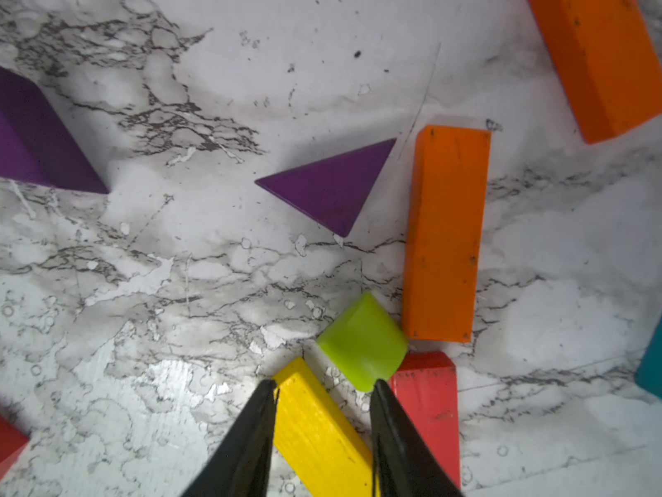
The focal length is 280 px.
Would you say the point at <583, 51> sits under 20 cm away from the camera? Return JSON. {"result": true}
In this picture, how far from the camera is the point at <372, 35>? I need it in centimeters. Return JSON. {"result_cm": 13.0}
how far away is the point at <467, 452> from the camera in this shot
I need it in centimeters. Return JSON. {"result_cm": 14.8}
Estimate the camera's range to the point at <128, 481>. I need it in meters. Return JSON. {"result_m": 0.143}
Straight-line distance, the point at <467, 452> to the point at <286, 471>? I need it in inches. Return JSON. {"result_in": 3.7}
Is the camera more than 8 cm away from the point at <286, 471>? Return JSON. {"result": true}
